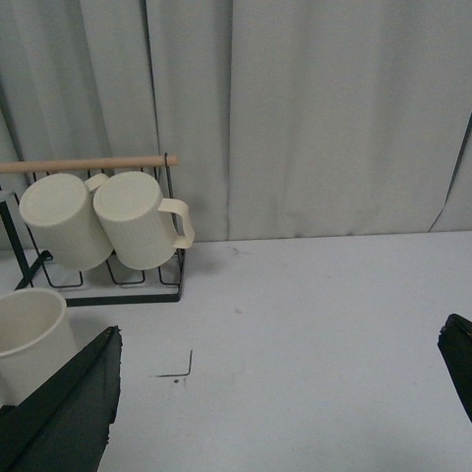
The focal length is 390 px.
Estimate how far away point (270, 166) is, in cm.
55.3
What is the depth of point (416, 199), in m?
0.602
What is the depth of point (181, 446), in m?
0.347
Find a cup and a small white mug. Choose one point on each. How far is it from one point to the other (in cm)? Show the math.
Cup: at (54, 206), depth: about 42.1 cm
Small white mug: at (20, 333), depth: about 41.9 cm
Offset in the image plane: about 14.2 cm
Depth offset = 42.1 - 41.9 = 0.2 cm
Distance = sqrt(offset in the image plane^2 + depth offset^2) = sqrt(14.2^2 + 0.2^2) = 14.2 cm
